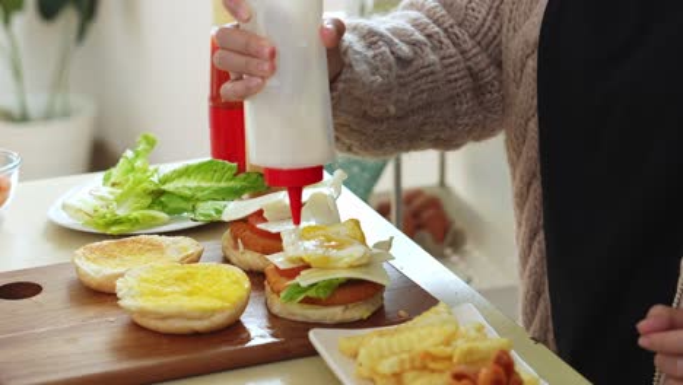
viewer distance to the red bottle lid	1.3 metres.
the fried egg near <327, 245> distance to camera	1.4 metres.
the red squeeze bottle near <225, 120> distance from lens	1.7 metres.
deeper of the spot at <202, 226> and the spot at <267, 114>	The spot at <202, 226>.
